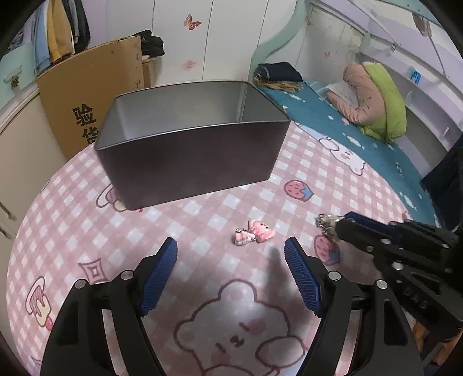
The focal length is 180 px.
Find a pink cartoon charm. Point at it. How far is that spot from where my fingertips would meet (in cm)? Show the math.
Where the fingertips would meet: pixel (232, 240), depth ≈ 13.1 cm
Pink cartoon charm: pixel (262, 232), depth ≈ 13.5 cm
Forward = object depth − fingertip depth = 13.5 − 13.1 = 0.4 cm
Right of the fingertips ≈ 2.3 cm
Down from the fingertips ≈ -0.5 cm
Straight-line distance = √(forward² + right² + down²) = √(0.4² + 2.3² + (-0.5)²) = 2.4 cm
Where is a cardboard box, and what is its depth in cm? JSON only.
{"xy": [148, 64], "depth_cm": 74.9}
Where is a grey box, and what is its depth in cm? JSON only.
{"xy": [169, 143], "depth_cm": 10.3}
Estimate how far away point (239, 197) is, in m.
0.161
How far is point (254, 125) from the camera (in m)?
0.117
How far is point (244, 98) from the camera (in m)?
0.185
